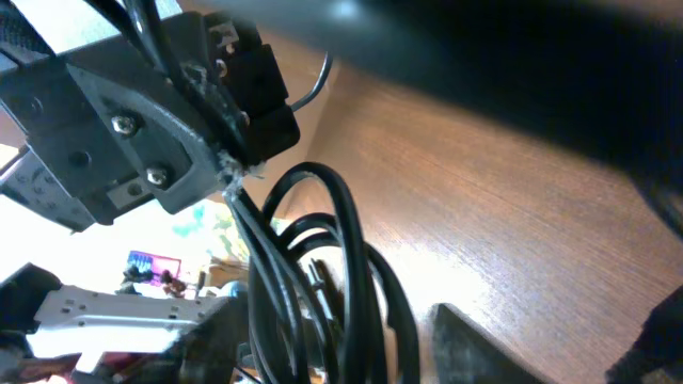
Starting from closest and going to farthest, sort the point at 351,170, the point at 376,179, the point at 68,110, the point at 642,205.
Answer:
the point at 68,110 → the point at 642,205 → the point at 376,179 → the point at 351,170

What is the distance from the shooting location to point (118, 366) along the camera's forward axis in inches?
15.72

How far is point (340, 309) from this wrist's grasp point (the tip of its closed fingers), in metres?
0.47

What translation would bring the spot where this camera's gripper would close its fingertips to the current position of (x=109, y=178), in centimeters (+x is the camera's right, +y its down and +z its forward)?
(-9.7, -4.0, 5.1)

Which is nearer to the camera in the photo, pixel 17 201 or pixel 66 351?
pixel 17 201

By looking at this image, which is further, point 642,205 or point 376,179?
point 376,179

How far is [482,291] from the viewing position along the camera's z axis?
1.020ft

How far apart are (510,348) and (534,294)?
0.05m

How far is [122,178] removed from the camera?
14.8 cm

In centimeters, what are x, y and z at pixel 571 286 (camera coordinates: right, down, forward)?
(16.5, 6.7, 24.3)

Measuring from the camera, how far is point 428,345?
353mm

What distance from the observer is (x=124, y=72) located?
104 mm

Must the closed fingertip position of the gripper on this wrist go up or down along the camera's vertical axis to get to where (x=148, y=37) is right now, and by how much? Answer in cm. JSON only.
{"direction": "up", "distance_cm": 7.9}

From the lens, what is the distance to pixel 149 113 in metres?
0.10

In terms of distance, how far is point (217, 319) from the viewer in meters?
0.08

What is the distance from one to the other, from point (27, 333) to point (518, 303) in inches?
18.31

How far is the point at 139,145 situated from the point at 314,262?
1.827 ft

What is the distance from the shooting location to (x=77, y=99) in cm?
12.7

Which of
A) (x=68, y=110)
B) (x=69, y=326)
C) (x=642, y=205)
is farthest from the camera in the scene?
(x=69, y=326)

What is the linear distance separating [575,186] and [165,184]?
0.910 ft

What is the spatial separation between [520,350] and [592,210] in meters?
0.12

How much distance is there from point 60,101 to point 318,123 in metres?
0.84

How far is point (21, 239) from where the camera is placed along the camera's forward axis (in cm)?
25.2

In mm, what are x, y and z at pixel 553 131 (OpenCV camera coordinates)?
(181, -50, 290)

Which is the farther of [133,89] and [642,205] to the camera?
[642,205]

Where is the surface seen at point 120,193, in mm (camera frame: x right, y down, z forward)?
(-97, 1, 153)

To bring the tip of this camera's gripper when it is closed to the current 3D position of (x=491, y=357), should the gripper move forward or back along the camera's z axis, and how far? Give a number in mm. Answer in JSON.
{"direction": "back", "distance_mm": 30}
